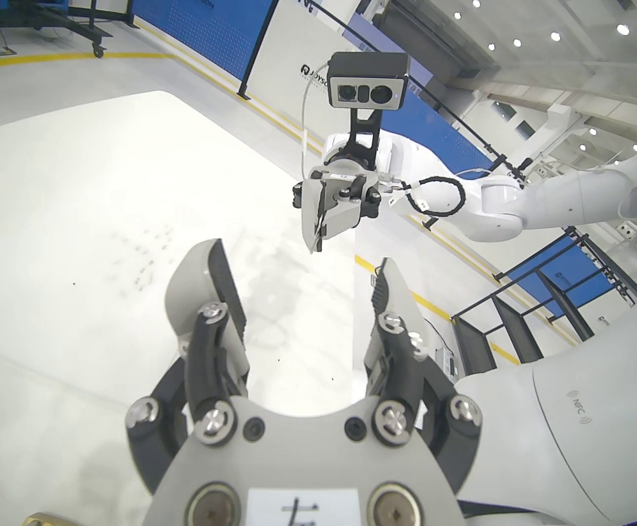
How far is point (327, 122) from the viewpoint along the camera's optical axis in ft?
9.561

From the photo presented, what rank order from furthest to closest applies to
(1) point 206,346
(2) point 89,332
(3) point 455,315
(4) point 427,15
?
(4) point 427,15 > (3) point 455,315 > (2) point 89,332 > (1) point 206,346

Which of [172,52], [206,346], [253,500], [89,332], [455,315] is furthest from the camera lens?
[172,52]

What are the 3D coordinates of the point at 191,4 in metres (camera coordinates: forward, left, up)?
(2.270, 1.347, 2.742)

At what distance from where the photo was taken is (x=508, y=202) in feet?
1.303

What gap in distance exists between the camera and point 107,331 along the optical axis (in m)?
0.214

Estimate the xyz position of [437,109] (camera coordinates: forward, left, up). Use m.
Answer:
(2.840, -1.425, 1.834)

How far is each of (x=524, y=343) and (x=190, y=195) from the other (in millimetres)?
2021

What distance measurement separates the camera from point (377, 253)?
7.384 feet

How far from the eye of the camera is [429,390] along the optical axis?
0.077 meters

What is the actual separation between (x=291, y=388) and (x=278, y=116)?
3354 millimetres

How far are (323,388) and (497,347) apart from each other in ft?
8.790

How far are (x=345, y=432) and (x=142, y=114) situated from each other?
2.009 feet

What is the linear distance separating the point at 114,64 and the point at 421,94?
3.046 metres

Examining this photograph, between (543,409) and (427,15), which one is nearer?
(543,409)

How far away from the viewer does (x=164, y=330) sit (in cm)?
24.6

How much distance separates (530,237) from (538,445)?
4.249 meters

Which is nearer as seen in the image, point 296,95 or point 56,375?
point 56,375

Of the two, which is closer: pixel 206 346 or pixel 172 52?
pixel 206 346

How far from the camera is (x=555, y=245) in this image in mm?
3194

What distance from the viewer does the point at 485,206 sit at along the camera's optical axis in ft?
1.341

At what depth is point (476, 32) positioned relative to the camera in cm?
396.5

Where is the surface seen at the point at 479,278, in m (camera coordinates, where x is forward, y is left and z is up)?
(3.222, -2.143, -0.210)
